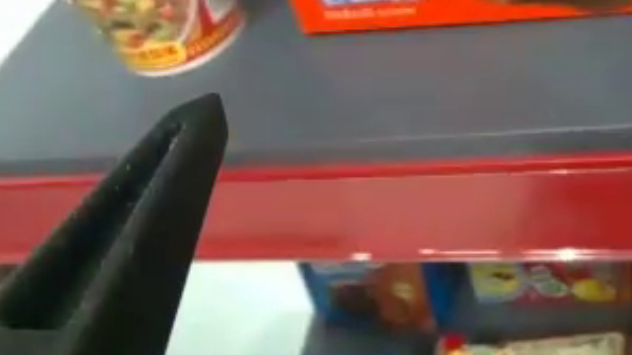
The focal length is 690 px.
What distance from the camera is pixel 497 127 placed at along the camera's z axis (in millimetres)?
234

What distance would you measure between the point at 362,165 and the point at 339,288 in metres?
0.424

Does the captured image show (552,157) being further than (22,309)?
Yes

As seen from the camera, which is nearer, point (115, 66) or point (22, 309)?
point (22, 309)

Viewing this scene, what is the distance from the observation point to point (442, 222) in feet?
0.784

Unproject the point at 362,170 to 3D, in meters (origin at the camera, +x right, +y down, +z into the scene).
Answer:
(0.017, -0.003, 0.248)

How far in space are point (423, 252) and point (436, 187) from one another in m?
0.025

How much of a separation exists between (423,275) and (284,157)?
0.370 m

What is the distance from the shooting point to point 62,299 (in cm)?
9.1

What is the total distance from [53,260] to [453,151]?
0.550 feet

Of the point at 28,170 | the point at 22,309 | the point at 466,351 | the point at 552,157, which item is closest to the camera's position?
the point at 22,309

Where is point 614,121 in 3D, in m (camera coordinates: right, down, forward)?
(0.100, -0.019, 0.220)

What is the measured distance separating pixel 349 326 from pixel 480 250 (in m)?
0.456

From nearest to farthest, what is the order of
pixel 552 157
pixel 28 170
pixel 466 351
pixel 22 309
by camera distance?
1. pixel 22 309
2. pixel 552 157
3. pixel 28 170
4. pixel 466 351

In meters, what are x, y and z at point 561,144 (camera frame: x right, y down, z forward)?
(0.083, -0.011, 0.225)

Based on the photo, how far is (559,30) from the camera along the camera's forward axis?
10.41 inches

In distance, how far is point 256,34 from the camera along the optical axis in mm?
330

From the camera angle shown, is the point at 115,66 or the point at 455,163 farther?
the point at 115,66

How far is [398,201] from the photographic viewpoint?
24.1cm

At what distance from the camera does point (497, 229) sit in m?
0.233

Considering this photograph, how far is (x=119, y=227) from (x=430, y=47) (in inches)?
8.06

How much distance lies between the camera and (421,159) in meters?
0.243

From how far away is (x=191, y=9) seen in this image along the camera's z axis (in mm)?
313
